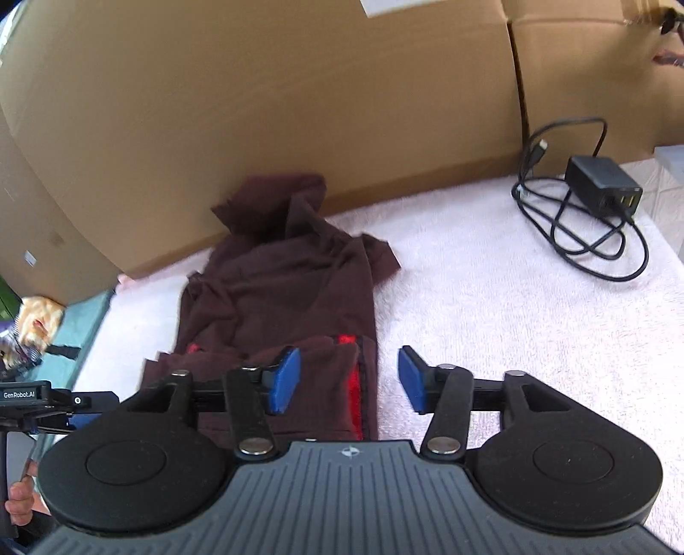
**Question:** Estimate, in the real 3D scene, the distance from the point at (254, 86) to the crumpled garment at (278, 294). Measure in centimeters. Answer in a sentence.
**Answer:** The distance of the point at (254, 86) from the crumpled garment at (278, 294) is about 21.5 centimeters.

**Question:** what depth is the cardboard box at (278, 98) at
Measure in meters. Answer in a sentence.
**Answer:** The cardboard box at (278, 98) sits 0.283 meters from the camera.

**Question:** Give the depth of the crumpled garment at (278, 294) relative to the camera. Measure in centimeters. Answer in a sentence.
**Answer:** The crumpled garment at (278, 294) sits 29.0 centimeters from the camera.

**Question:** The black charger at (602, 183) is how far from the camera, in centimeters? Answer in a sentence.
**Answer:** The black charger at (602, 183) is at a depth of 20.3 centimeters.

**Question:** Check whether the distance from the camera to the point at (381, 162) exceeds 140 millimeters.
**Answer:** Yes.

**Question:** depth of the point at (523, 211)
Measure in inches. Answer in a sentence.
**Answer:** The point at (523, 211) sits 10.0 inches from the camera.

